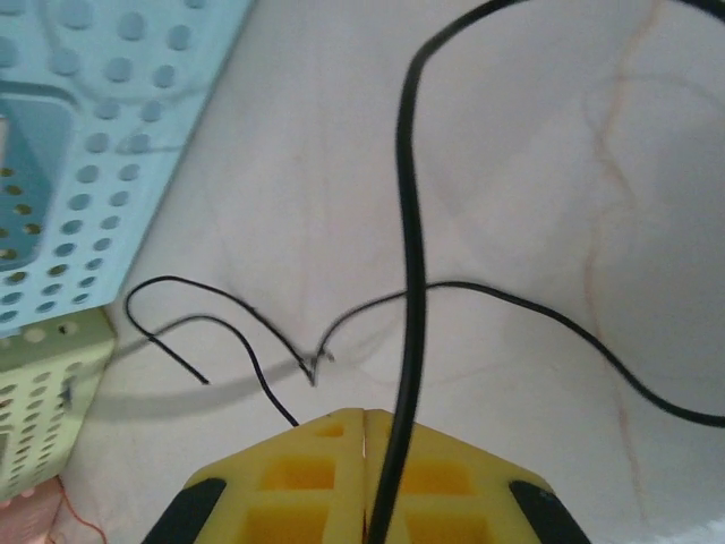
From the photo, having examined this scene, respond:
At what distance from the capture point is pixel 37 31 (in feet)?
0.365

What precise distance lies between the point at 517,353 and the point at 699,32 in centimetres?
7.6

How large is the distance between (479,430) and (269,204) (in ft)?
0.335

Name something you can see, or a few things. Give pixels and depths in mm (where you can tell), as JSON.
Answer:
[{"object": "thin black cable", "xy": [410, 228]}, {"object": "table", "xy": [544, 170], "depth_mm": 103}]

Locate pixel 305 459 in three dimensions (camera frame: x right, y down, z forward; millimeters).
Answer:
(-9, 30, 71)

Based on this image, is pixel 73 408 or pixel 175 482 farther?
pixel 73 408

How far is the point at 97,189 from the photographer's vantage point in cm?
16.5

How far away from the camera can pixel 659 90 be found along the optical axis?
0.087 metres

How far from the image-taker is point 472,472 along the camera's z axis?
0.067 meters

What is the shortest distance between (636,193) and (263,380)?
0.144 meters

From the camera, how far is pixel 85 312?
0.824 ft

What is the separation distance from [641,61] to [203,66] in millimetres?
133

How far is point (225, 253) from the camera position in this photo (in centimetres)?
18.1

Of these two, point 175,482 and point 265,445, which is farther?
point 175,482

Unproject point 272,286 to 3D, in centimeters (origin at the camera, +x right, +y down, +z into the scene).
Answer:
(-3.3, 0.5, 16.7)

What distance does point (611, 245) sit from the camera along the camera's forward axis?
0.097m

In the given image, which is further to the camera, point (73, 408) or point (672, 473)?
point (73, 408)

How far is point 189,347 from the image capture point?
210mm
